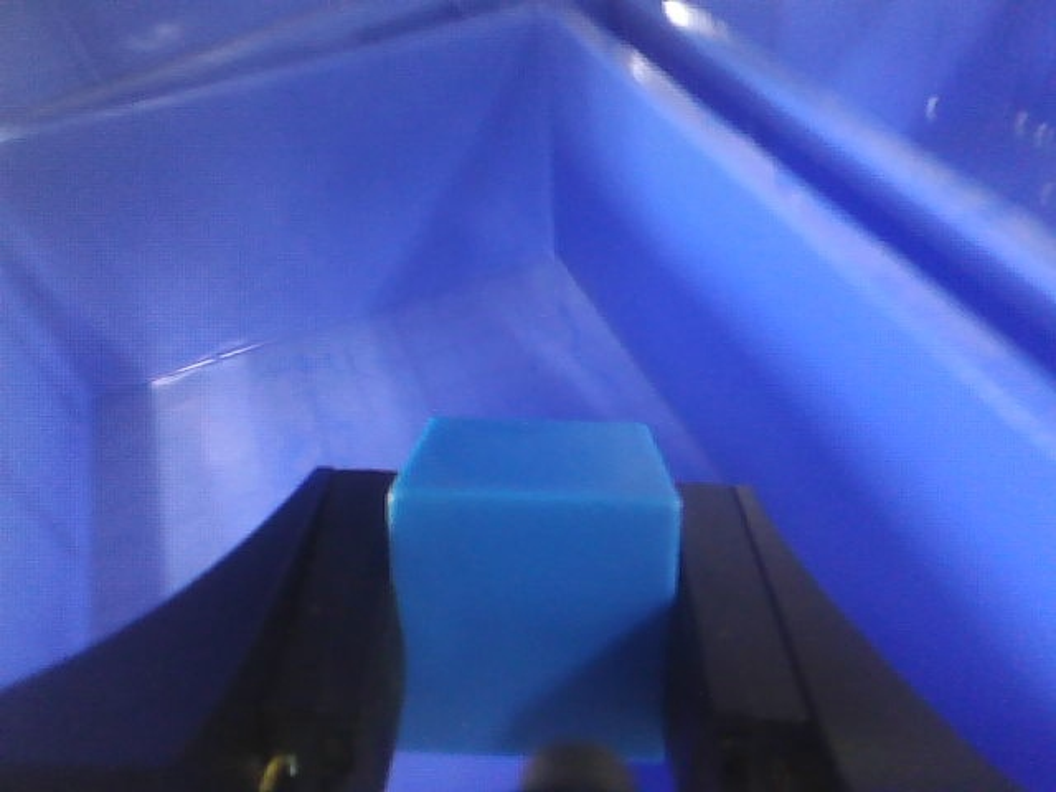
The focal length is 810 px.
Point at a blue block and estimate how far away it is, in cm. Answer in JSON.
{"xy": [533, 528], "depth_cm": 9.1}
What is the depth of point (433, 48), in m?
0.433
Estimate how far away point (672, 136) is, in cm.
33.9
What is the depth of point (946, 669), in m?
0.274
